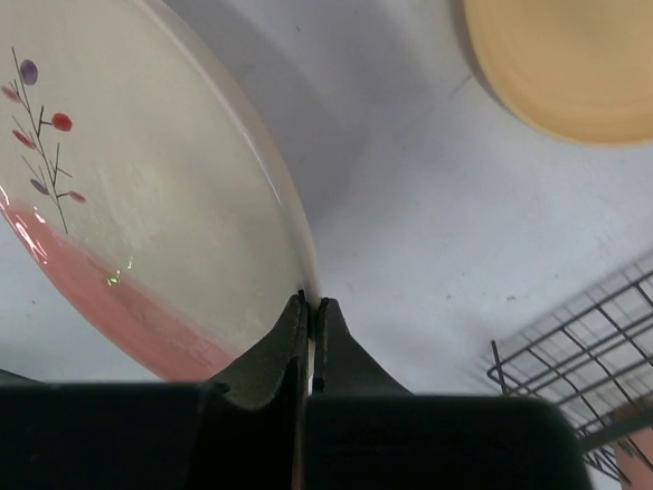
Work out how far the spot at pixel column 316, row 182 is from the camera's viewpoint. Roughly is fine.
roughly 10 in
Say the depth of the spot at pixel column 171, row 121. Roughly is fine.
roughly 6 in
Tell me the distance from the viewpoint to the spot at pixel column 416, row 234. Roughly is fine.
roughly 11 in
is the camera less than 20 in away from the spot at pixel column 435, row 262
yes
The spot at pixel column 639, row 128: less than 5 in from camera?
no
Work out whether the spot at pixel column 595, row 413 or the spot at pixel column 498, row 160 is the more distant one.
the spot at pixel column 595, row 413
Can you estimate how far the spot at pixel column 639, row 128 is from the spot at pixel column 435, row 262? Roughly is fine.
roughly 6 in
